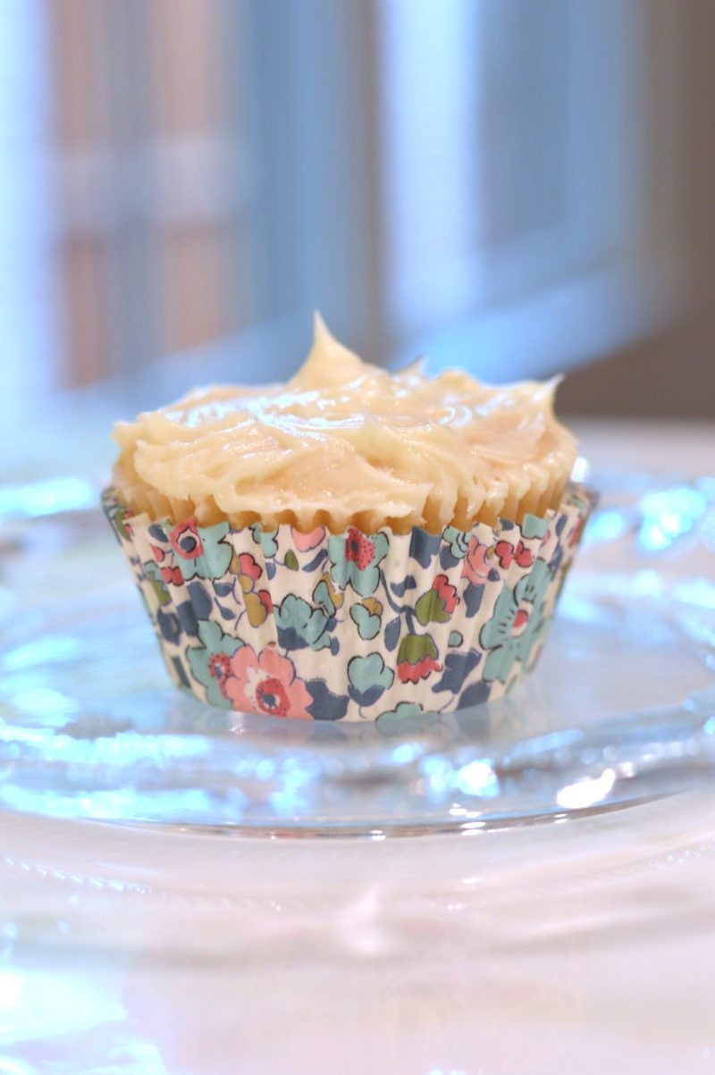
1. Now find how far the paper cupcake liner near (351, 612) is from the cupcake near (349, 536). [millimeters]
12 millimeters.
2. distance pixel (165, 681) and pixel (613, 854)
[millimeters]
84 millimeters.
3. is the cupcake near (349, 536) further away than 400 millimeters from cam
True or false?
False.
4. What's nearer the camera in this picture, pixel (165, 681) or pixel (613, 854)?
Pixel (613, 854).
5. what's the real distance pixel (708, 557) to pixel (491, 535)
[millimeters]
96 millimeters.
